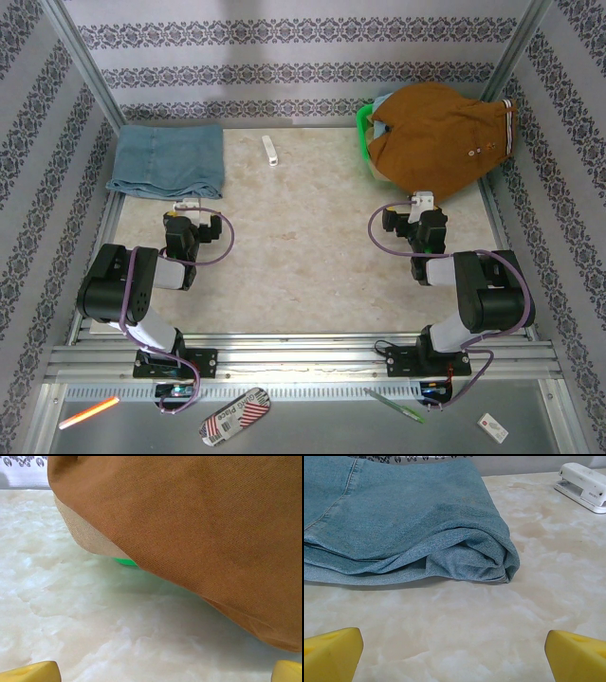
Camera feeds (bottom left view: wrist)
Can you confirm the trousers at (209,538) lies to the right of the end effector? yes
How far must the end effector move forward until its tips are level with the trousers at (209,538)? around 4.5 cm
